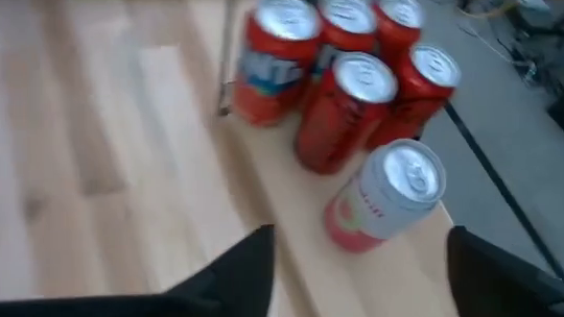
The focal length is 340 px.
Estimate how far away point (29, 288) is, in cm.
27.2
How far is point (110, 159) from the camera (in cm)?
34.2
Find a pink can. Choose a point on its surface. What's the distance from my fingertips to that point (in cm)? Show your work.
Where the fingertips would meet: pixel (364, 241), depth ≈ 10.9 cm
Pink can: pixel (385, 198), depth ≈ 25.3 cm
Forward = object depth - fingertip depth = 25.3 - 10.9 = 14.4 cm
Right of the fingertips ≈ 3.0 cm
Down from the fingertips ≈ -0.7 cm
Straight-line distance = sqrt(forward^2 + right^2 + down^2) = sqrt(14.4^2 + 3.0^2 + (-0.7)^2) = 14.7 cm
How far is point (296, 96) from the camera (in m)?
0.332
